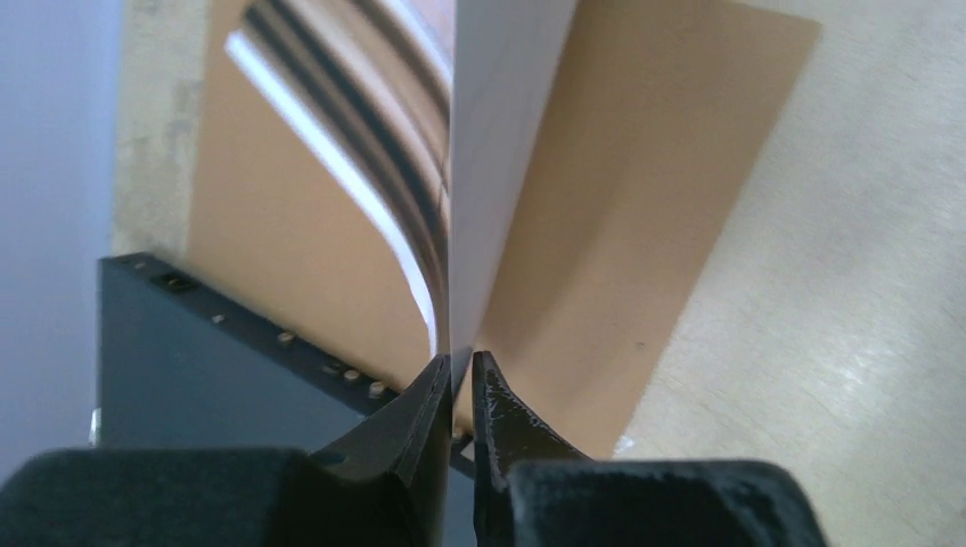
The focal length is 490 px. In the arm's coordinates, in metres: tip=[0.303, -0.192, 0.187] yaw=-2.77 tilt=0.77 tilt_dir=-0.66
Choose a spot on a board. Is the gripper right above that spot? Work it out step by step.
Board: at (615, 228)
Where the gripper would land: (598, 275)
Error right in the picture ≈ 0.010 m
Error up in the picture ≈ 0.028 m
Picture right, in the arm's axes = (cos(yaw), sin(yaw)) = (cos(-2.77), sin(-2.77)) = (-0.932, -0.363)
Picture up, in the arm's axes = (-sin(yaw), cos(yaw)) = (0.363, -0.932)
Move = error right × picture right + error up × picture up = 0.010 × (-0.932, -0.363) + 0.028 × (0.363, -0.932) = (0.001, -0.030) m
New position = tip + move = (0.303, -0.192) + (0.001, -0.030) = (0.304, -0.222) m
Distance to move = √(0.001² + (-0.030)²) = 0.030 m
Lined up (within 0.02 m)? 0.030 ≥ 0.02, so no
